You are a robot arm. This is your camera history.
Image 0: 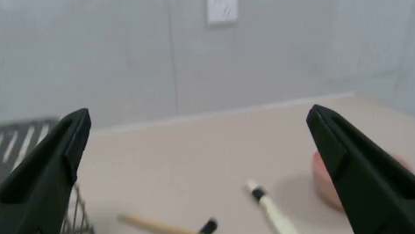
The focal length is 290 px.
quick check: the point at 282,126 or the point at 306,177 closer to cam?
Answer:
the point at 306,177
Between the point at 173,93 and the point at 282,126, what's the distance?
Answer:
32.3cm
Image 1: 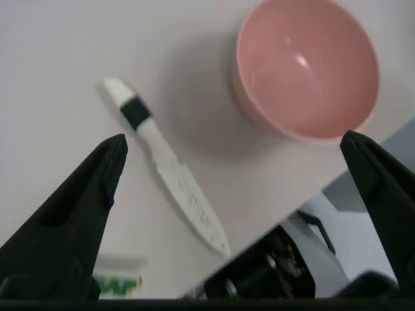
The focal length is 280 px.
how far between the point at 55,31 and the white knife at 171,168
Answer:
18.2cm
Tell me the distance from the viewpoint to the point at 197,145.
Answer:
30.5cm
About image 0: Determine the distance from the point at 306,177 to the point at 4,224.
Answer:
56.3cm
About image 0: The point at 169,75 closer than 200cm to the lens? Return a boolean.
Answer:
true
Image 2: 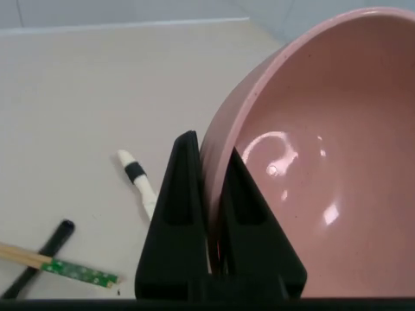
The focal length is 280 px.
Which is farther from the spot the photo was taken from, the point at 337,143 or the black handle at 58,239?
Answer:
the black handle at 58,239
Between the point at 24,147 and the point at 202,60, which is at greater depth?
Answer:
the point at 202,60
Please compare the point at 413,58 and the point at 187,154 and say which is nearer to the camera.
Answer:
the point at 187,154
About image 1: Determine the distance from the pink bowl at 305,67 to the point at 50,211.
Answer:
31.5cm
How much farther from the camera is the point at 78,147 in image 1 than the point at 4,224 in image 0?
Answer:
21.5cm
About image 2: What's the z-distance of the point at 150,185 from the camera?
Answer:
38.4cm
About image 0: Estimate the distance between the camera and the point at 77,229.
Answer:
43.3cm
